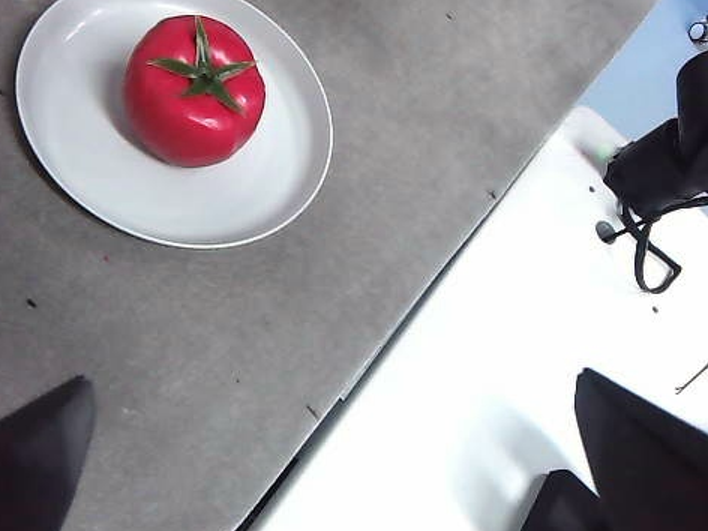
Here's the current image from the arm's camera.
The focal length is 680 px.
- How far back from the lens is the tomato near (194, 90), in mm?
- roughly 355 millimeters
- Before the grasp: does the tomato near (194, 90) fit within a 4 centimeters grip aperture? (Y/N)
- N
